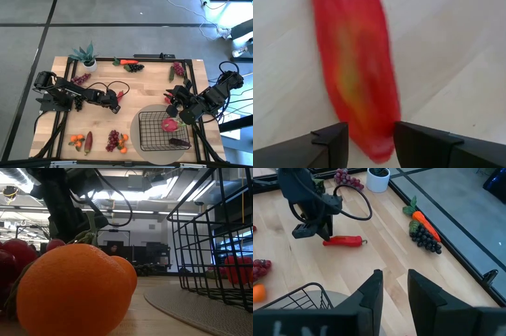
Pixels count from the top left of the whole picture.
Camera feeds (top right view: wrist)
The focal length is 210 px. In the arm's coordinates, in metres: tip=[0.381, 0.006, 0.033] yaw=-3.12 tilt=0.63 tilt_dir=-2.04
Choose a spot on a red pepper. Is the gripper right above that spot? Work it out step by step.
Red pepper: pixel (355, 63)
Where the gripper would land: (362, 134)
Error right in the picture: about -0.006 m
Error up in the picture: about 0.039 m
Picture right, in the arm's axes = (cos(yaw), sin(yaw)) = (cos(-3.12), sin(-3.12)) = (-1.000, -0.022)
Picture up, in the arm's axes = (-sin(yaw), cos(yaw)) = (0.022, -1.000)
Move = error right * picture right + error up * picture up = -0.006 * (-1.000, -0.022) + 0.039 * (0.022, -1.000) = (0.007, -0.039) m
Target = tip + move = (0.381, 0.006) + (0.007, -0.039) = (0.388, -0.033) m
Length of the move = sqrt(0.007^2 + (-0.039)^2) = 0.040 m
Lined up (within 0.02 m)? 0.040 >= 0.02, so no
